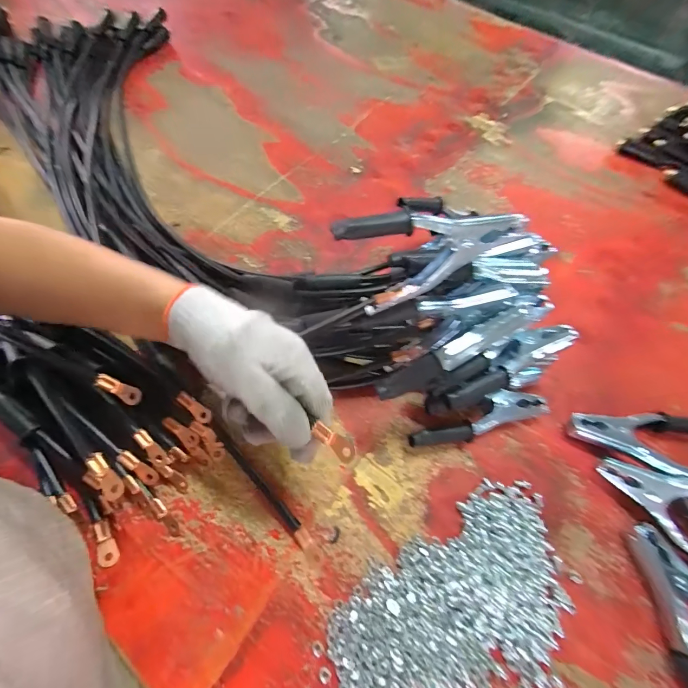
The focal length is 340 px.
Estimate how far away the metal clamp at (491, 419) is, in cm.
35.2
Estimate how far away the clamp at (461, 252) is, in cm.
28.0
